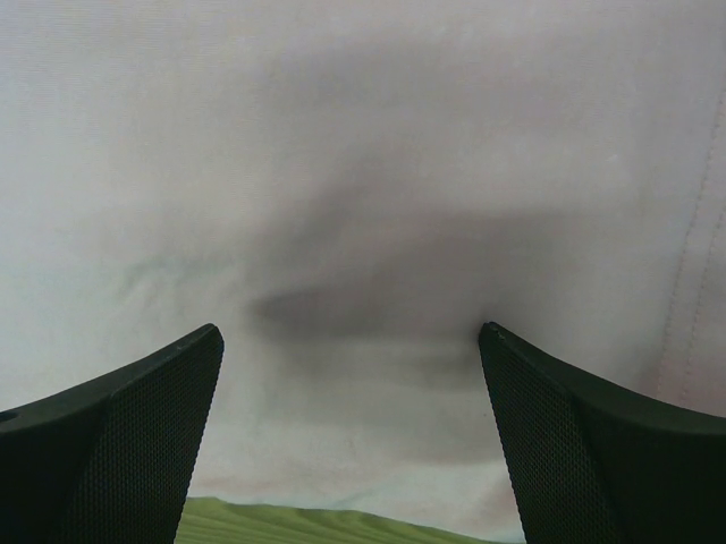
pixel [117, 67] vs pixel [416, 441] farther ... Pixel [416, 441].
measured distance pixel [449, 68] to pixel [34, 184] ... 15.4 centimetres.
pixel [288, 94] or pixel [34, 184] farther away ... Pixel [34, 184].
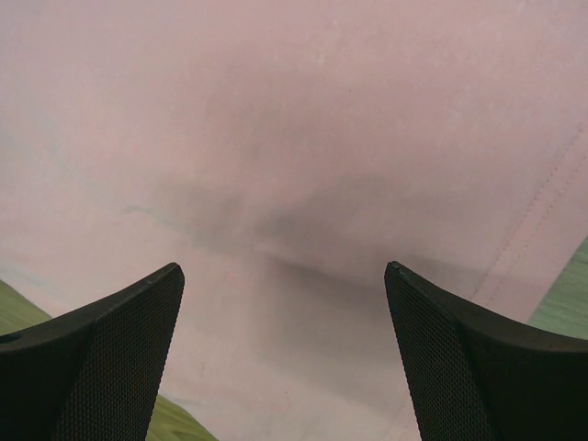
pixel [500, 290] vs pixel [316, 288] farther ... Pixel [316, 288].
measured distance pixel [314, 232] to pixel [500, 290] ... 9.0 centimetres.
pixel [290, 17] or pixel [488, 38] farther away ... Pixel [290, 17].
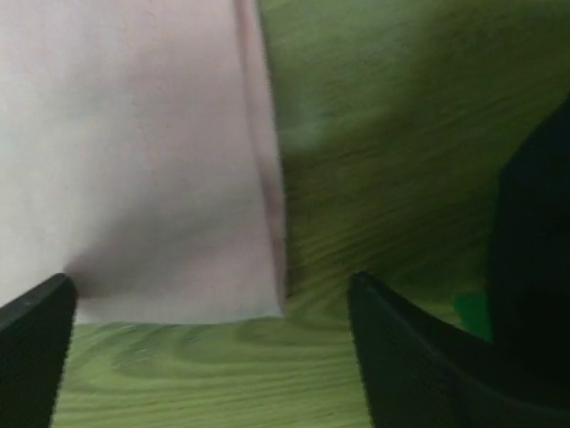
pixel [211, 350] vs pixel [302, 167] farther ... Pixel [211, 350].
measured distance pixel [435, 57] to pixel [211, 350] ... 10.1 centimetres.
